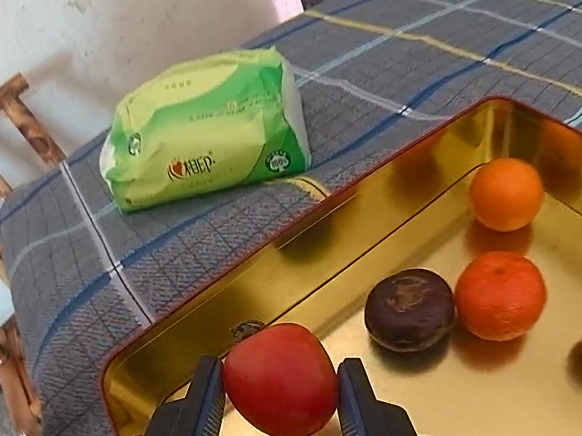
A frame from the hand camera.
<question>Cutting a strip off one side of this photo to lose the red tomato-like fruit at [278, 373] but keep the dark brown fruit at [410, 306], which side should I cut, right or left?
[1] left
[2] right</question>
<answer>[1] left</answer>
<question>Would nudging the red tomato-like fruit at [278, 373] rightward in the camera's view give it more room from the dark brown fruit at [410, 306]?
[1] no
[2] yes</question>
<answer>[1] no</answer>
<question>Suppose the dark brown fruit at [410, 306] and the red tomato-like fruit at [278, 373] traded spots. Would the dark brown fruit at [410, 306] then be farther from the camera than the red tomato-like fruit at [278, 373]?
[1] yes
[2] no</question>
<answer>[2] no</answer>
<question>If the grey plaid cloth at [406, 51] gets towed away from the middle of the image, which side goes first, left or right?
[1] right
[2] left</question>
<answer>[1] right</answer>
<question>To bring the camera into contact with one of the dark brown fruit at [410, 306] or the red tomato-like fruit at [278, 373], which needs less travel?
[1] the red tomato-like fruit
[2] the dark brown fruit</question>
<answer>[1] the red tomato-like fruit</answer>
